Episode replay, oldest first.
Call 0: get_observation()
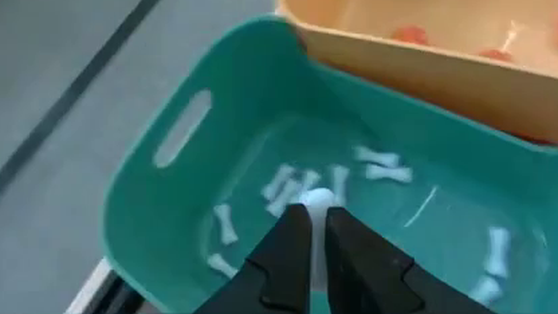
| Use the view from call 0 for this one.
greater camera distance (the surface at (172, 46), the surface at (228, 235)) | The surface at (172, 46). |
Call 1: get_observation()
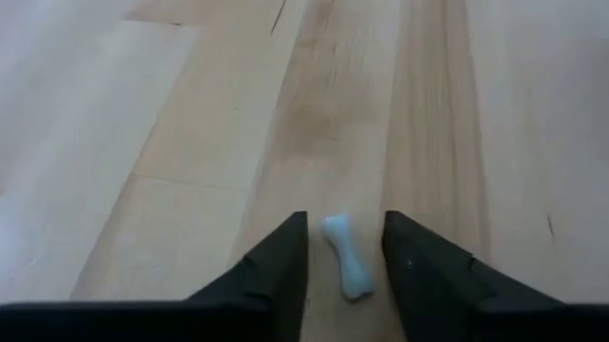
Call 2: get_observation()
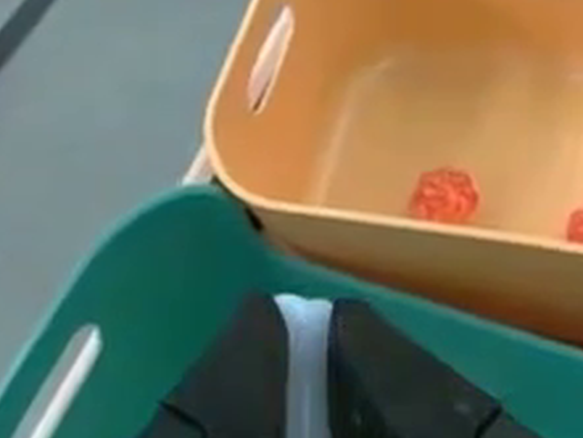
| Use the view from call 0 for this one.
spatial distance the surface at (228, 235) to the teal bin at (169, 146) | 6.5 centimetres. |
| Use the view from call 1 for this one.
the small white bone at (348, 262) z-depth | 8.9 centimetres. |
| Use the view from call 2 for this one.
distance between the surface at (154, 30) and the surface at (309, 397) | 157.5 centimetres. |
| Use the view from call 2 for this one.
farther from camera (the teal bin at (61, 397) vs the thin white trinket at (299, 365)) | The teal bin. |
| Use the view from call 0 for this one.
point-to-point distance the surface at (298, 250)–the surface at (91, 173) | 134.9 centimetres. |
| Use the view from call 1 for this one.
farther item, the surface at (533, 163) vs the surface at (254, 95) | The surface at (254, 95). |
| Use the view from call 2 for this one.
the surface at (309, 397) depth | 9.3 centimetres. |
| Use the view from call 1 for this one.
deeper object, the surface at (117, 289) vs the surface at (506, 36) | The surface at (506, 36). |
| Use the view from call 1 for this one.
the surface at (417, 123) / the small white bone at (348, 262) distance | 4.7 centimetres. |
